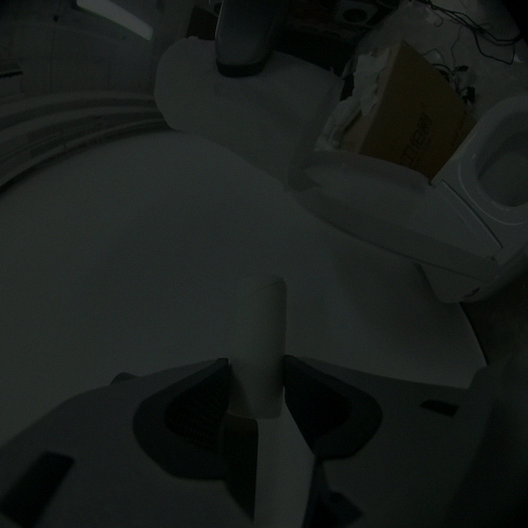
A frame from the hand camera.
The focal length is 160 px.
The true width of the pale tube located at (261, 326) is 1.6 in.
